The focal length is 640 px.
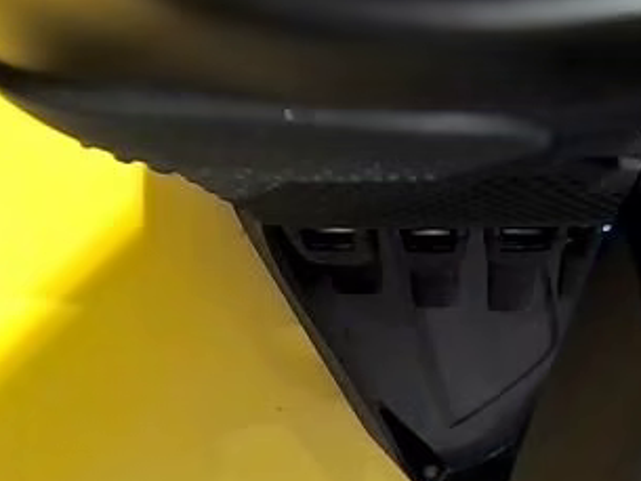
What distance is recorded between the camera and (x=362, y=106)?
5.2 cm

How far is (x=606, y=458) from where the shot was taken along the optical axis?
55 millimetres

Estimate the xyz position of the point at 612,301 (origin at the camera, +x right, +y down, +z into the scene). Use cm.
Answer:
(2.9, 0.6, 6.0)

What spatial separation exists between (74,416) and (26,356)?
0.87 inches

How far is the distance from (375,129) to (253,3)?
0.01m

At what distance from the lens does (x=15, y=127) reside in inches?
5.21

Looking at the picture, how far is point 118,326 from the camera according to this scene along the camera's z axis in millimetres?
162

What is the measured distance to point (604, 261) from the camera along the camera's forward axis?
64 millimetres

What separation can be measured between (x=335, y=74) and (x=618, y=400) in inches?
1.48

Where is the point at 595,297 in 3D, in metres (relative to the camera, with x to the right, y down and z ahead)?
(0.029, 0.005, 0.064)

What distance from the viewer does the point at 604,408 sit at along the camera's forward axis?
5.7cm

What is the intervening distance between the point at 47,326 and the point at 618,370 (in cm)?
12.8

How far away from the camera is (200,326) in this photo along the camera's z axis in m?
0.17

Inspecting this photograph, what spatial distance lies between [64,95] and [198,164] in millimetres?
11

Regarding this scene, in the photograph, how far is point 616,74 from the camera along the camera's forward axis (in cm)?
4.5

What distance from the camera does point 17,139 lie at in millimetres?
133

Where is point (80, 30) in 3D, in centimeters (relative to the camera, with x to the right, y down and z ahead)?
(-1.6, -1.5, 5.5)
